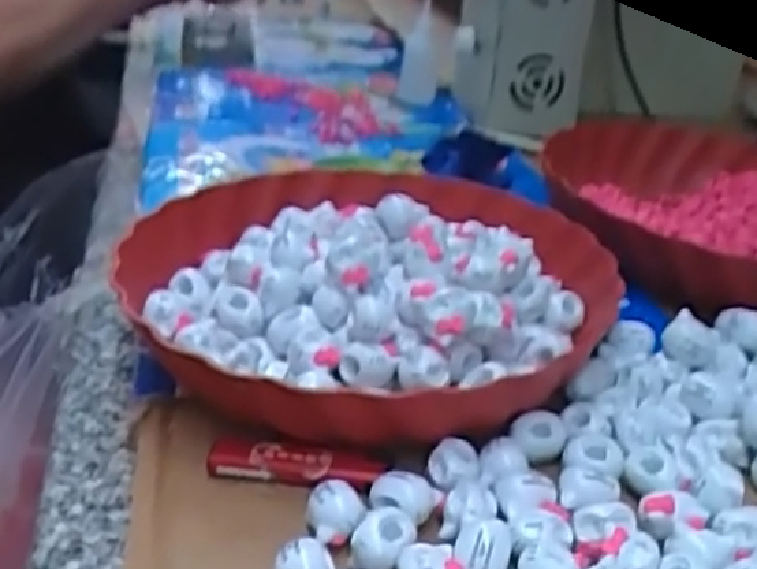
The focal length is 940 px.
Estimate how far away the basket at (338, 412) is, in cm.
47.1
